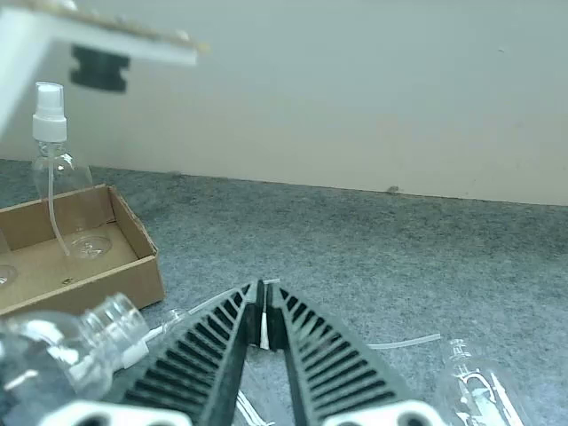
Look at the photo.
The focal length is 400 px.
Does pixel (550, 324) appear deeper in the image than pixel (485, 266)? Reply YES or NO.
NO.
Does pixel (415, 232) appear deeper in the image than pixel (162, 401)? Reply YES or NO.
YES.
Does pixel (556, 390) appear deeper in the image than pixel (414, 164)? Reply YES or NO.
NO.
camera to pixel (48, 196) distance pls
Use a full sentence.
In this image, the depth of pixel (48, 196) is roughly 32.7 cm.
